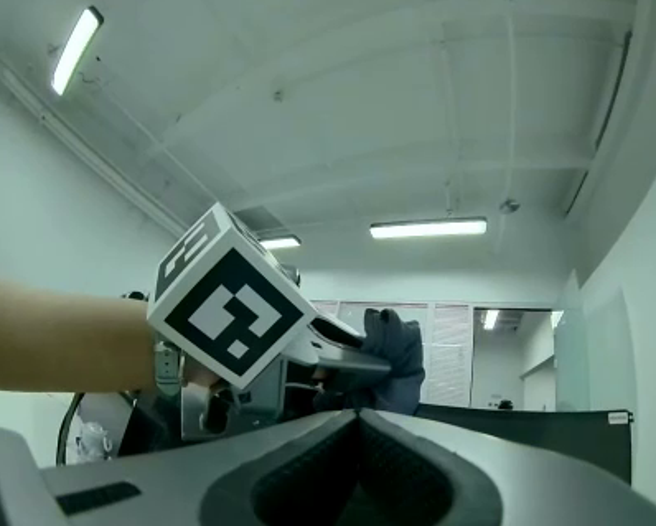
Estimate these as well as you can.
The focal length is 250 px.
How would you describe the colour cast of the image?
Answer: Slightly green and cool
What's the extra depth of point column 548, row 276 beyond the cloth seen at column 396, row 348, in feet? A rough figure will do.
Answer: Approx. 6 ft
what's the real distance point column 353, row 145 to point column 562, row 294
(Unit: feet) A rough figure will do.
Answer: Approx. 8 ft
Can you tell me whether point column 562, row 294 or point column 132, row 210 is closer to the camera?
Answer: Point column 562, row 294
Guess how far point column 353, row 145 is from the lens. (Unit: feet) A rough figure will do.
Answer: Approx. 8 ft
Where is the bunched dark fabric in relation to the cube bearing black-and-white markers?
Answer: The bunched dark fabric is to the right of the cube.
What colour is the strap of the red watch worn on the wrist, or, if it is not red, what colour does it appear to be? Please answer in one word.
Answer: Grey
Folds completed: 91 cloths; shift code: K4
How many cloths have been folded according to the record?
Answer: According to the record, 91 cloths have been folded.
